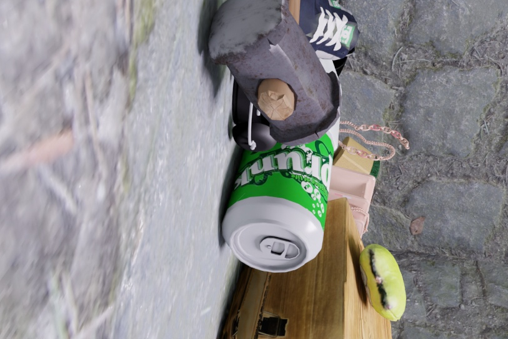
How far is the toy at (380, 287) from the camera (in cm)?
69.7
